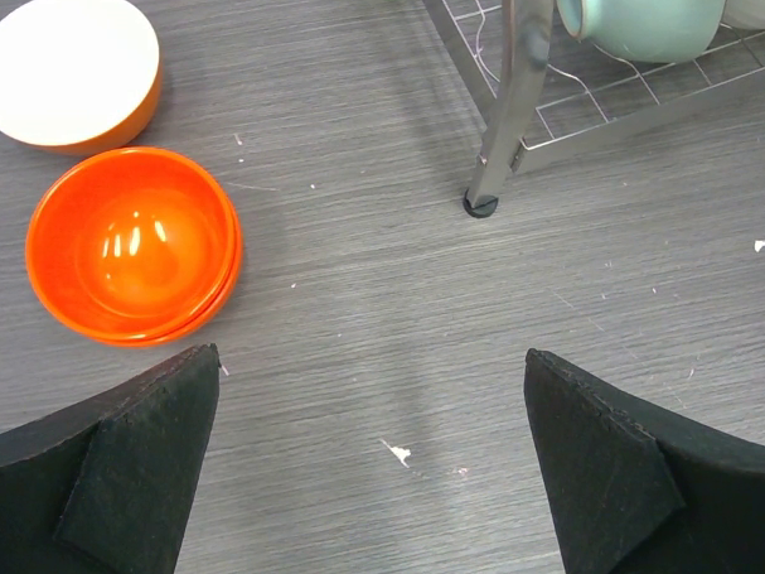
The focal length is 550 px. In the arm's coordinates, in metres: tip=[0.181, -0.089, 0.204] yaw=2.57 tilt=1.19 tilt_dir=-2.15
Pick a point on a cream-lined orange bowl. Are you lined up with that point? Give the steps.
Cream-lined orange bowl: pixel (69, 76)
Spot straight below the gripper: (372, 422)
Error right in the image ≈ -0.196 m
Error up in the image ≈ 0.214 m
Image right, in the arm's axes = (cos(yaw), sin(yaw)) = (cos(2.57), sin(2.57)) = (-0.841, 0.541)
Image up, in the arm's axes = (-sin(yaw), cos(yaw)) = (-0.541, -0.841)
Move = error right * image right + error up * image up = -0.196 * (-0.841, 0.541) + 0.214 * (-0.541, -0.841) = (0.049, -0.286) m
Goal = tip + move = (0.181, -0.089) + (0.049, -0.286) = (0.230, -0.375) m
Distance to move = sqrt(0.049^2 + (-0.286)^2) = 0.290 m
Lined up (within 0.02 m)? 0.290 >= 0.02, so no
